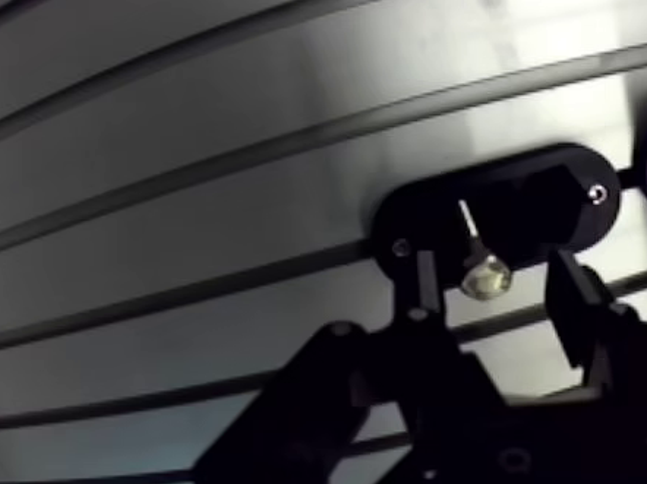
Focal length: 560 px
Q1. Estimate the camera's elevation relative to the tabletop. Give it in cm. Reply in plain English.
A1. It's 21.8 cm up.

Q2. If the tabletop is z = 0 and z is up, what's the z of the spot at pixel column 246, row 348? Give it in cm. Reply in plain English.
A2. It's 0.0 cm up.

